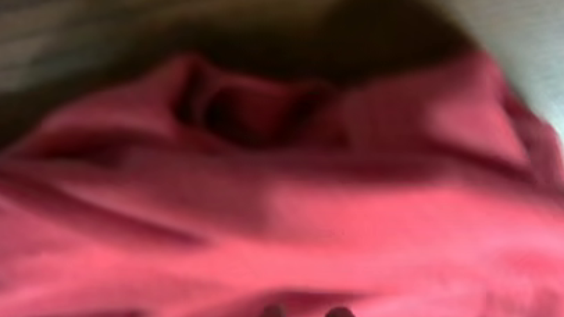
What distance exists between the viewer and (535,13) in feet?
0.44

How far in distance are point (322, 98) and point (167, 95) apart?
0.05 meters

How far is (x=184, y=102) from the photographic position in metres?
0.15

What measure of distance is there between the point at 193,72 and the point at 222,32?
0.055 feet

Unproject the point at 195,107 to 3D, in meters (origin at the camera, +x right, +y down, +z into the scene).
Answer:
(-0.028, -0.017, 0.150)

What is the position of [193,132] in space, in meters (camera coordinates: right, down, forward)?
(-0.028, -0.008, 0.148)

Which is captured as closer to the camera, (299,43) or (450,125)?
(450,125)

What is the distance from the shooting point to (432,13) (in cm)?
14.0

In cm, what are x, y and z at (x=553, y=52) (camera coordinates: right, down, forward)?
(8.8, -3.4, 14.1)

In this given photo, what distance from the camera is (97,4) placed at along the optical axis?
15.3cm

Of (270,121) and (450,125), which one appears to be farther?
(270,121)

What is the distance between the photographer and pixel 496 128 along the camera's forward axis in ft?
0.42

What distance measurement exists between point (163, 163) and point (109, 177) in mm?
18

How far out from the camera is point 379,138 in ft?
0.44

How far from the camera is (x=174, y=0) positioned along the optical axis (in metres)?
0.15

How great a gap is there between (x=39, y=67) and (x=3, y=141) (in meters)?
0.04

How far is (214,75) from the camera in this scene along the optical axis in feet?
0.50

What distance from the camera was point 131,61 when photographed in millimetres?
163

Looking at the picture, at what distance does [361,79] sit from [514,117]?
0.170 feet

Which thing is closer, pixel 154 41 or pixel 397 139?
pixel 397 139
